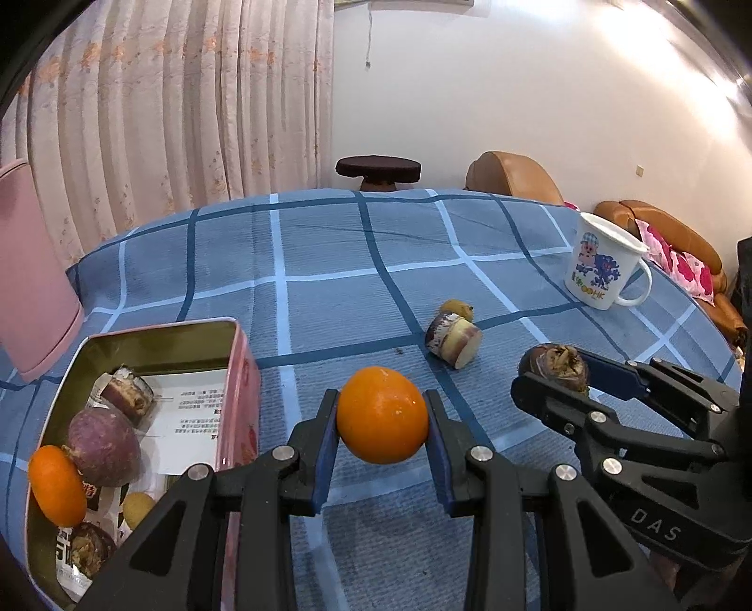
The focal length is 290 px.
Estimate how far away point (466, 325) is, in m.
0.195
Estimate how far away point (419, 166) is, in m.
1.815
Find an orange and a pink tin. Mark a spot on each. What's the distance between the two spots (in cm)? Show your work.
Orange: at (382, 414), depth ≈ 9.5 cm
Pink tin: at (245, 376), depth ≈ 14.9 cm
Gap across the image ≈ 7.7 cm
Depth gap = 14.9 − 9.5 = 5.4 cm
Straight-line distance = √(gap across the image² + depth gap²) = √(7.7² + 5.4²) = 9.4 cm
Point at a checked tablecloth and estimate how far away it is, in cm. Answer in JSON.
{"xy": [329, 282], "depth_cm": 27.9}
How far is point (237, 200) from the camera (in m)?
0.305
